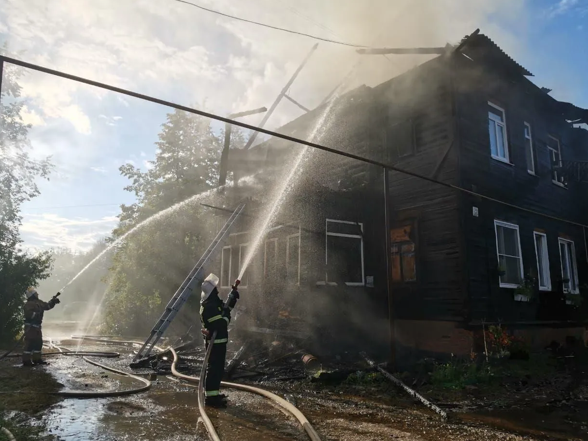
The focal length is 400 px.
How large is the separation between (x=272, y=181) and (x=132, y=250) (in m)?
15.5

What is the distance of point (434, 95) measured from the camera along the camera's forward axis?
11788mm

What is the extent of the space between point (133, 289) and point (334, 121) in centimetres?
1909

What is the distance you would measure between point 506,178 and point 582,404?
7.03 m

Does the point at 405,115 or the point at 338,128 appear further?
the point at 338,128

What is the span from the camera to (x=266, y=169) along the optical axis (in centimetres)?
1785

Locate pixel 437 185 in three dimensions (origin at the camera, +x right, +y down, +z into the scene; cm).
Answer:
(396, -98, 1119)

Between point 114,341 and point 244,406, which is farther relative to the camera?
point 114,341

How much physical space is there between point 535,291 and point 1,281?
20393mm

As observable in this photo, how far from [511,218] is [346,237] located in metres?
4.93

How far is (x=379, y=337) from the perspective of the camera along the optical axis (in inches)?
453

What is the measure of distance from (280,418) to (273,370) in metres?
3.53

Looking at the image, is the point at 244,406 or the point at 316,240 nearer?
the point at 244,406

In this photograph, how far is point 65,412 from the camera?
18.7 ft

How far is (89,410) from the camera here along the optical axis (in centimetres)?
586

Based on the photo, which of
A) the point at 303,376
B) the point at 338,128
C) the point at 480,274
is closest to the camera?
the point at 303,376

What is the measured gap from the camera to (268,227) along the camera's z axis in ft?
42.0

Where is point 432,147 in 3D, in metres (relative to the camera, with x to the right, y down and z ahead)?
(3.96, -2.09, 11.57)

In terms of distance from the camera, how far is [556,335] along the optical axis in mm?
12355

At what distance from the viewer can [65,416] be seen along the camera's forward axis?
5.53 m

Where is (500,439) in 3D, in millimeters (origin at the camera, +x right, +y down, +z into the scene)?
(2473, 2630, 4831)

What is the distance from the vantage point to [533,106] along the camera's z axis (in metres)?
13.8

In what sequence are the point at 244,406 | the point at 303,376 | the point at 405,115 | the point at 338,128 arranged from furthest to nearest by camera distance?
the point at 338,128 > the point at 405,115 > the point at 303,376 > the point at 244,406
